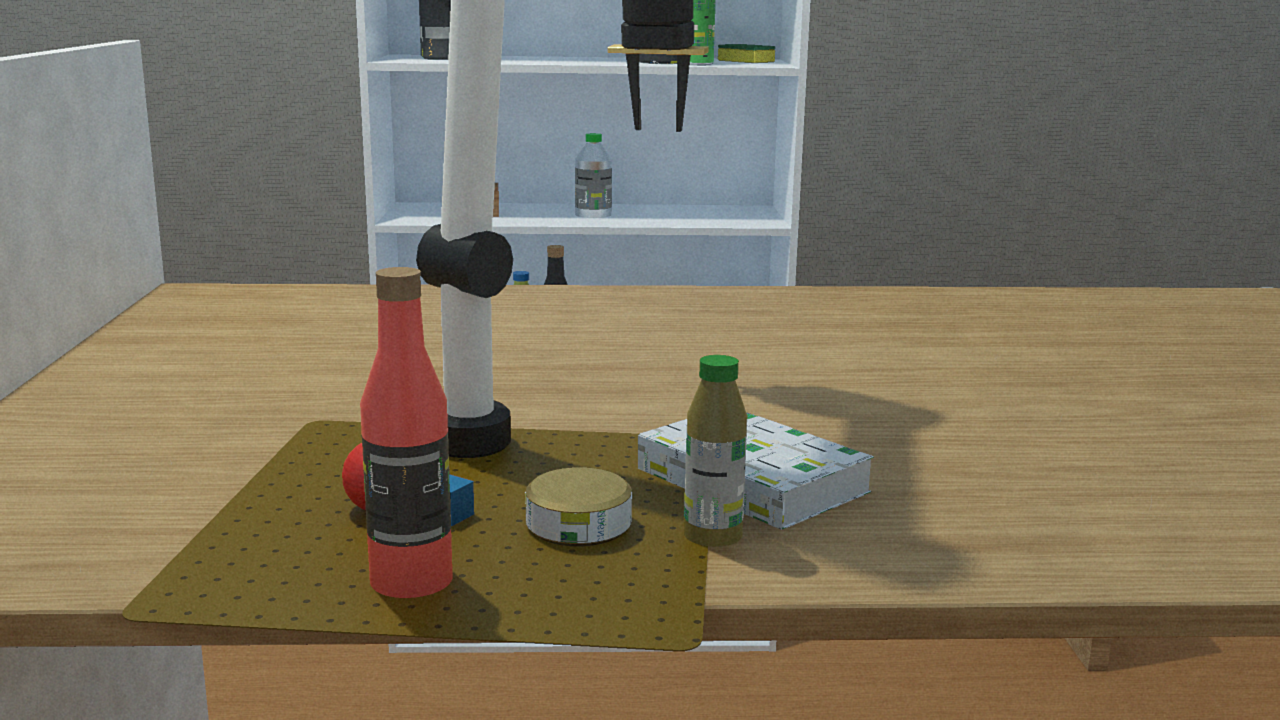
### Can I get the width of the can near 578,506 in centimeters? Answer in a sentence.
The width across the can near 578,506 works out to 8.2 cm.

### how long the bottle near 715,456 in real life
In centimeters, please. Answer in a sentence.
From one end to the other, the bottle near 715,456 is roughly 15.1 cm.

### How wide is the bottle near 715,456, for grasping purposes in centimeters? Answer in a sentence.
Side to side, the width of the bottle near 715,456 is about 4.5 cm.

